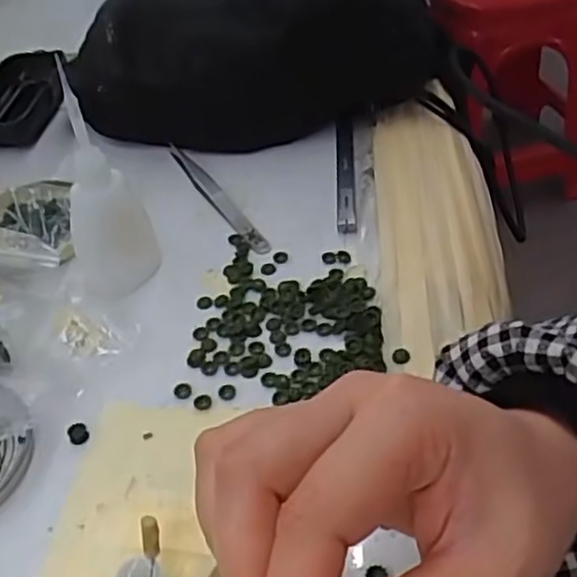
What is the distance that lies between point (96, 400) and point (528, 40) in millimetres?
1362

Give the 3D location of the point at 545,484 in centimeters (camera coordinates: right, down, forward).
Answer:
(7.3, 5.6, 20.3)

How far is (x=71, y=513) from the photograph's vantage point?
0.295 metres

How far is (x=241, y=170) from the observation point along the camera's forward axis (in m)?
0.465

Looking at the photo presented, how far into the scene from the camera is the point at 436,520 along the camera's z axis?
18.9 cm

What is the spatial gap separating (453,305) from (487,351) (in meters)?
0.085

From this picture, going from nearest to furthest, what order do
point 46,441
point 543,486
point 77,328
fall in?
point 543,486, point 46,441, point 77,328

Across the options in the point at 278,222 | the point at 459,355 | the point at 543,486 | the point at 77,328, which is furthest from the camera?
the point at 278,222

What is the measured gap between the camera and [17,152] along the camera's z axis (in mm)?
518

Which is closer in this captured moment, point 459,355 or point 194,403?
point 459,355

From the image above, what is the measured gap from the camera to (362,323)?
34.9 centimetres

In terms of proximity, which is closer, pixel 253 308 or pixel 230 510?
pixel 230 510

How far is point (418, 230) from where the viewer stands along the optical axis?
39.8 cm

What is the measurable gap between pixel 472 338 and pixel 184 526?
0.427 feet

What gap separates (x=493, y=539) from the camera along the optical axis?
0.183 meters

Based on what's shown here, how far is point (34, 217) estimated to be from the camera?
41.7 cm

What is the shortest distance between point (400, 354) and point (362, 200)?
0.417ft

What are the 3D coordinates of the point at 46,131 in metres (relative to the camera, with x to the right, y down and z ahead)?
(-0.176, -0.114, 0.516)

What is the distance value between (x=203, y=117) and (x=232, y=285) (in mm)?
154

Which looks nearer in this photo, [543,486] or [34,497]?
[543,486]

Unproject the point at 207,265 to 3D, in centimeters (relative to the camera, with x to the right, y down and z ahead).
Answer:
(-4.6, -1.3, 40.1)

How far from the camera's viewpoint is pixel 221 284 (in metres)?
0.391

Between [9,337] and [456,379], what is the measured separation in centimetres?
21.6
